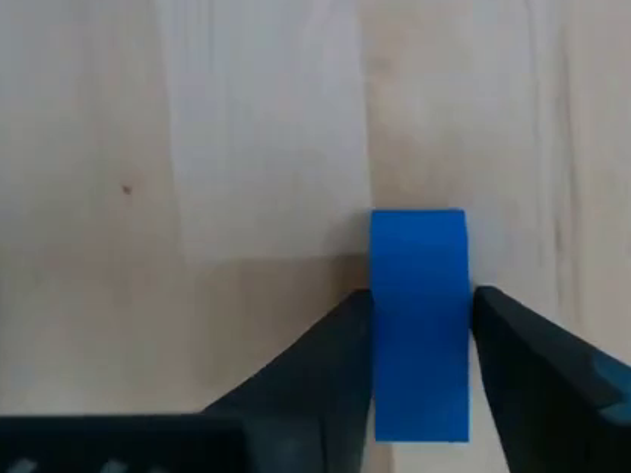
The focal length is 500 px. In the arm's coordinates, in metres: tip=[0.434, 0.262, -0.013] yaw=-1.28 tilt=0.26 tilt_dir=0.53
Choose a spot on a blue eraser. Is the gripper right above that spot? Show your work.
Blue eraser: pixel (420, 317)
Going straight down, the gripper lands at: (431, 309)
Gap right in the image ≈ -0.003 m
Gap up in the image ≈ 0.004 m
Image right, in the arm's axes = (cos(yaw), sin(yaw)) = (cos(-1.28), sin(-1.28)) = (0.287, -0.958)
Image up, in the arm's axes = (-sin(yaw), cos(yaw)) = (0.958, 0.287)
Move = gap right * image right + gap up * image up = -0.003 * (0.287, -0.958) + 0.004 * (0.958, 0.287) = (0.003, 0.004) m
New position = tip + move = (0.434, 0.262) + (0.003, 0.004) = (0.437, 0.266) m
Length of the move = sqrt(0.003^2 + 0.004^2) = 0.005 m
Lined up (within 0.02 m)? 0.005 < 0.02, so yes
